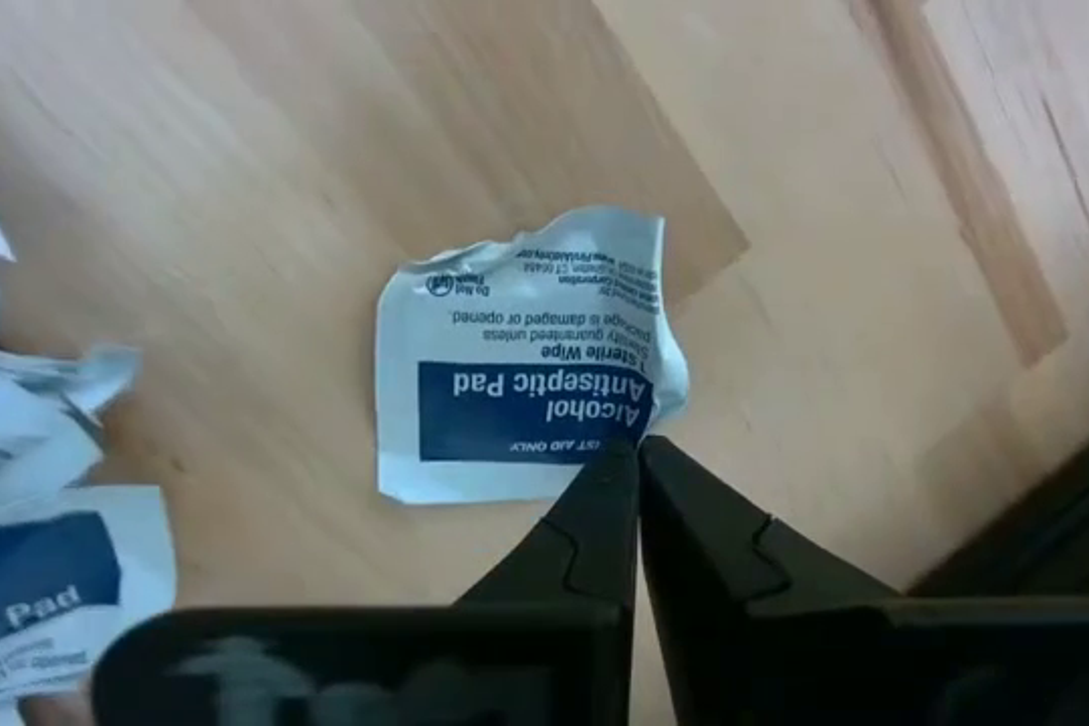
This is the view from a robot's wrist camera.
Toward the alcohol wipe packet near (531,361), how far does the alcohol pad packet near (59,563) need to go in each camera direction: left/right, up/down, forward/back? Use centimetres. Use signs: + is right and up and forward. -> [+6.3, +2.7, +1.5]
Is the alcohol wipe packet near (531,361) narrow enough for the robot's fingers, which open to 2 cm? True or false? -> false
